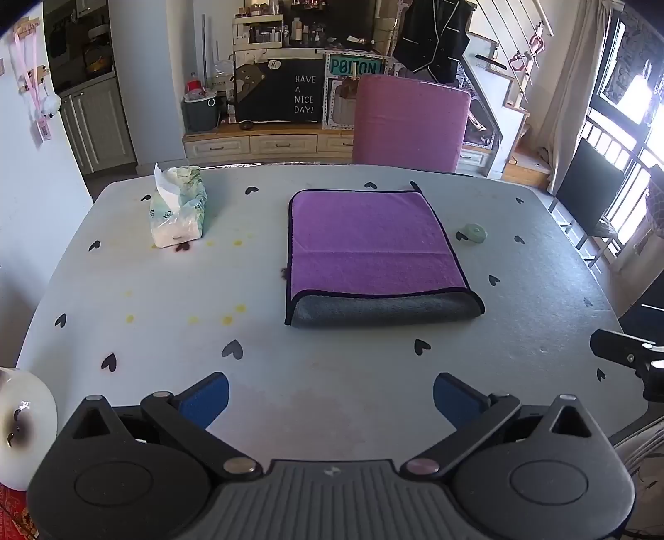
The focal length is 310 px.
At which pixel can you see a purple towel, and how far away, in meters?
[369,245], 0.513 meters

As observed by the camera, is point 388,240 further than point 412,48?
No

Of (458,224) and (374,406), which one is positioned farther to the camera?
(458,224)

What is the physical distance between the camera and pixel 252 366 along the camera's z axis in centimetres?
37.4

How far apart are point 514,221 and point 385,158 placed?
1416 mm

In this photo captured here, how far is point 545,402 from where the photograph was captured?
36.1 cm

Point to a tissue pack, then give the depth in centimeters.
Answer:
[179, 208], 44.9 centimeters

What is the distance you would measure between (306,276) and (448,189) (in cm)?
43.6

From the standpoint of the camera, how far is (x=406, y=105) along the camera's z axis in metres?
1.569

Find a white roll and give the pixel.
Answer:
[21,424]

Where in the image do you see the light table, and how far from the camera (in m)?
(291,353), 0.390 m

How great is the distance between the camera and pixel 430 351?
1.332ft

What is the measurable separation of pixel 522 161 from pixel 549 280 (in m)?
2.356

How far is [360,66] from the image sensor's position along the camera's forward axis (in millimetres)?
1541

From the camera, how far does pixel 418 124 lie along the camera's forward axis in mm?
1671

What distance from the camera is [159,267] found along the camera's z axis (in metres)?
0.459

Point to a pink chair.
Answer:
[409,121]

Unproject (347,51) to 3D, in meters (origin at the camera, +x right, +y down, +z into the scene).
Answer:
(0.106, -1.610, 1.501)

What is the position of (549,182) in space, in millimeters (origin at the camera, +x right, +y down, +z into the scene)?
(2053, -1130, 2220)

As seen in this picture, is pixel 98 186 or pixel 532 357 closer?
pixel 532 357

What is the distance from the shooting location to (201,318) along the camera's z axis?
410 millimetres

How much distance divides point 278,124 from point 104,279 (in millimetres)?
1921
